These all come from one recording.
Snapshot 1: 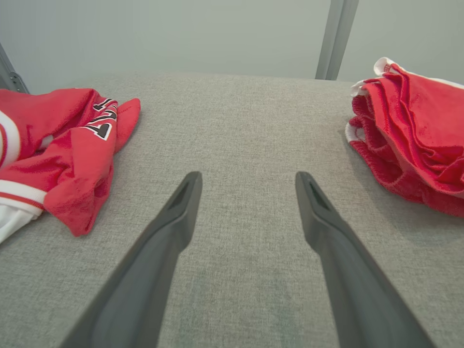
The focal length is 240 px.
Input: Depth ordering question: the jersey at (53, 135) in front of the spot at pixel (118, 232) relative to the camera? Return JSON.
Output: {"result": false}
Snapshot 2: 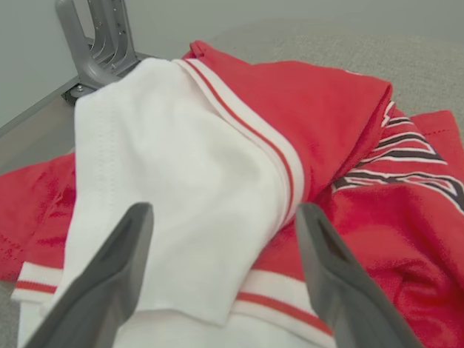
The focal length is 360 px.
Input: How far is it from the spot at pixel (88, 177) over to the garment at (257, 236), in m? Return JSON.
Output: {"result_m": 0.080}
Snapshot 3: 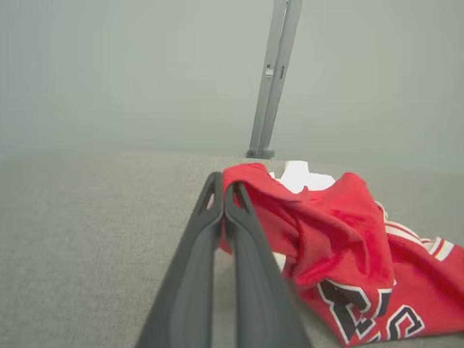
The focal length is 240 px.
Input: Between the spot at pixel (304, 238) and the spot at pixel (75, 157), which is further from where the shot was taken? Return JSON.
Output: {"result": "spot at pixel (75, 157)"}
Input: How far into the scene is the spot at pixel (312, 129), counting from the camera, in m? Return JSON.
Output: {"result_m": 0.783}
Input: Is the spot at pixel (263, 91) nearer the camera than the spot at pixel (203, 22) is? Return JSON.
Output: {"result": false}
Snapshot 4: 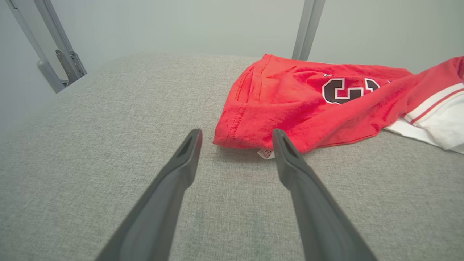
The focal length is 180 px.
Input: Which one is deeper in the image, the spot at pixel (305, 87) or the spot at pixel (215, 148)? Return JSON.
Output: {"result": "spot at pixel (305, 87)"}
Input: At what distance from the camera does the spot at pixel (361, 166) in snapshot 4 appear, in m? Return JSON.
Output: {"result_m": 0.181}
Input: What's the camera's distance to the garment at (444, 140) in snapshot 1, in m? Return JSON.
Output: {"result_m": 0.165}
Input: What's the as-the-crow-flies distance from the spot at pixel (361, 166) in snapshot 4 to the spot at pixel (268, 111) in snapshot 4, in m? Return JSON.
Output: {"result_m": 0.116}
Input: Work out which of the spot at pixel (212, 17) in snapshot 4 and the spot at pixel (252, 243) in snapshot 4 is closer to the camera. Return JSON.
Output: {"result": "spot at pixel (252, 243) in snapshot 4"}
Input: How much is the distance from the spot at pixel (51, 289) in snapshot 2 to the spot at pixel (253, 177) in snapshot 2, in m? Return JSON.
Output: {"result_m": 0.098}
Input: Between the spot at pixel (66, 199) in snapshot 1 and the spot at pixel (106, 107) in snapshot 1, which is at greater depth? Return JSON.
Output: {"result": "spot at pixel (106, 107) in snapshot 1"}
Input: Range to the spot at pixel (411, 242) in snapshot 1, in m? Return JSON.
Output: {"result_m": 0.158}
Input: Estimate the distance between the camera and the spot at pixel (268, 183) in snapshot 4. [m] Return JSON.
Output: {"result_m": 0.169}
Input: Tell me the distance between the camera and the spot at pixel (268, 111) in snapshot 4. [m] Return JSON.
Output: {"result_m": 0.169}
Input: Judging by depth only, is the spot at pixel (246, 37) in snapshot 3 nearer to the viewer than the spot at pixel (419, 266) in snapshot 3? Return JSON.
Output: {"result": false}
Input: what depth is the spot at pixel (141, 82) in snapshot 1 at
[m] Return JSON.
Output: {"result_m": 0.364}
